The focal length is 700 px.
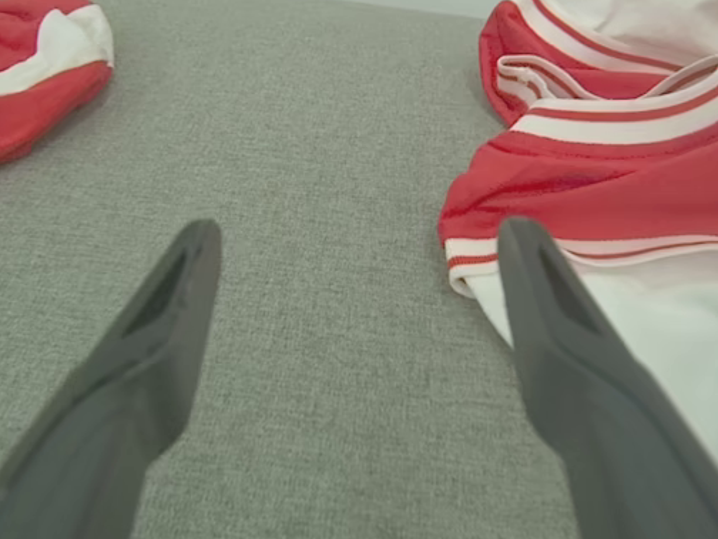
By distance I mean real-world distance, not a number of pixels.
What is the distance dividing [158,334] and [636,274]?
18.7 centimetres

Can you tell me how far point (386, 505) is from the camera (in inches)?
7.60

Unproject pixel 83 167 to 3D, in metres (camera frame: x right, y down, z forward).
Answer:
(-0.113, -0.042, 0.282)

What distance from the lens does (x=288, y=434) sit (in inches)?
8.02

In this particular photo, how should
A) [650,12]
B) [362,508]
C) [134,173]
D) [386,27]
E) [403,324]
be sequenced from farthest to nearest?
[386,27] → [650,12] → [134,173] → [403,324] → [362,508]

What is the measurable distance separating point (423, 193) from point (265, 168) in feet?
0.217

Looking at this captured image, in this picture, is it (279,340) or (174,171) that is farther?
(174,171)

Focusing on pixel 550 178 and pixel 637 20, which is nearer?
pixel 550 178

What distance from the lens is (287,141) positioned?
0.302 m

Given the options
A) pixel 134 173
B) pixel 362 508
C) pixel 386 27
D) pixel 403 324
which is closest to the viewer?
pixel 362 508

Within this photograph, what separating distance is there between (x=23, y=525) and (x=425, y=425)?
15.4cm

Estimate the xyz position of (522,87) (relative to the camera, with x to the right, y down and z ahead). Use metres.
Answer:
(0.076, -0.085, 0.320)

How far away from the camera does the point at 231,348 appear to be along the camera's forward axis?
22.1 centimetres

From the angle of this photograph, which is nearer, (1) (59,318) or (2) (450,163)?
(1) (59,318)

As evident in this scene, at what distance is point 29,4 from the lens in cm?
32.6

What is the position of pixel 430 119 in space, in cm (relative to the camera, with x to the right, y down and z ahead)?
(3.4, -7.2, 32.6)

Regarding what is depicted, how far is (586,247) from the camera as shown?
0.784 ft

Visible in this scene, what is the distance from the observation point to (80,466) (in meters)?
0.071

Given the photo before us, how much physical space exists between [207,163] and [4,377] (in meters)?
0.118

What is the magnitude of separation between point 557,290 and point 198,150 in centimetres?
22.6

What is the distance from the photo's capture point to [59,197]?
10.47 inches

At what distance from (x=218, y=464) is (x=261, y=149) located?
147 mm

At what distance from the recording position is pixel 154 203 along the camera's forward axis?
10.47 inches
